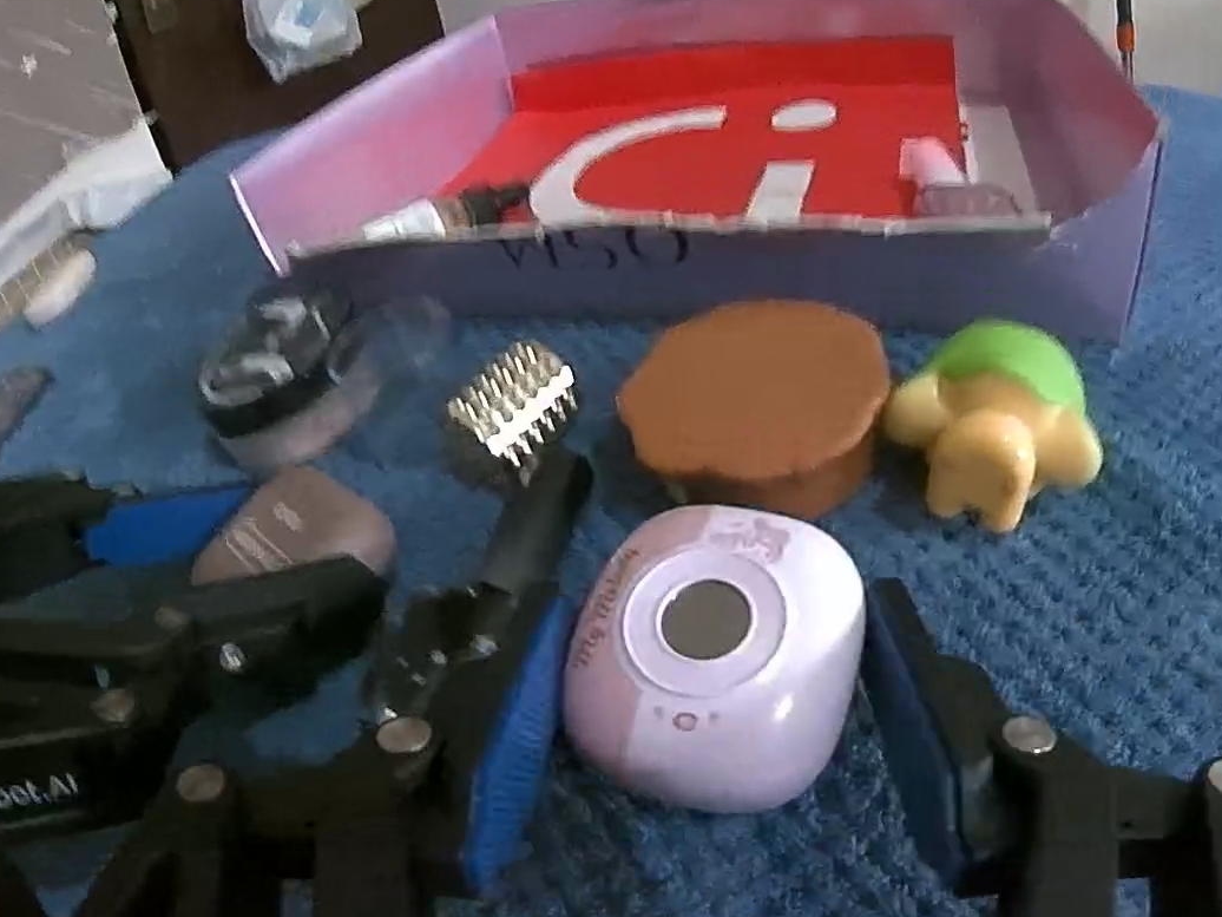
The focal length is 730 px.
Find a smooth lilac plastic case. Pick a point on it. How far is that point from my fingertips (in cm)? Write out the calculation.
Where the fingertips would meet: pixel (718, 614), depth ≈ 12.9 cm
Smooth lilac plastic case: pixel (711, 670), depth ≈ 9.9 cm
Ahead = object depth - fingertip depth = 9.9 - 12.9 = -3.0 cm
Right of the fingertips ≈ -0.1 cm
Down from the fingertips ≈ 0.0 cm
Straight-line distance = √(ahead² + right² + down²) = √((-3.0)² + (-0.1)² + 0.0²) = 3.0 cm
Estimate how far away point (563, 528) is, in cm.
15.5
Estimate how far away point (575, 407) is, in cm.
18.5
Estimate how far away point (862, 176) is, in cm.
27.6
